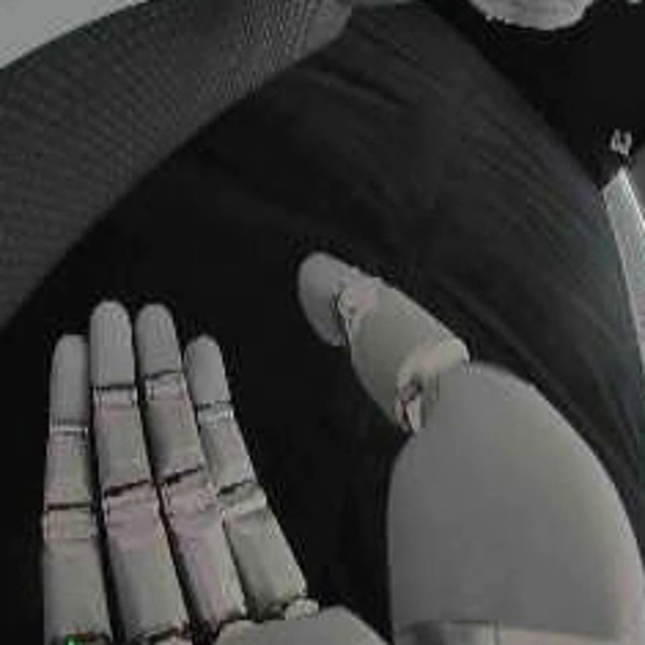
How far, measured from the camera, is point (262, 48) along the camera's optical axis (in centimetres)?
43.2

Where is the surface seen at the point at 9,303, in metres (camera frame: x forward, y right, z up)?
(0.217, -0.229, 0.021)

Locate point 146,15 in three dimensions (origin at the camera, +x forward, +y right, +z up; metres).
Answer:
(0.219, -0.121, 0.180)

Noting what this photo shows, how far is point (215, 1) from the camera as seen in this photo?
28.3 cm

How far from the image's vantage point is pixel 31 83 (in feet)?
0.513

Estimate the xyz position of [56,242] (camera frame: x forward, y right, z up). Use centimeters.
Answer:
(24.8, -20.8, 5.8)

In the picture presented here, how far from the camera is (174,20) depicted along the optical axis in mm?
251

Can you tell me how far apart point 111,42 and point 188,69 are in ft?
0.383

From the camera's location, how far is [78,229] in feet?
0.890

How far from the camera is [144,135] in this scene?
30.1 cm

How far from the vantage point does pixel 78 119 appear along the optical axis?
0.210 metres

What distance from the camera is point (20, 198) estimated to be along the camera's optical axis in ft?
0.620

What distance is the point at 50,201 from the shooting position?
22.1 centimetres
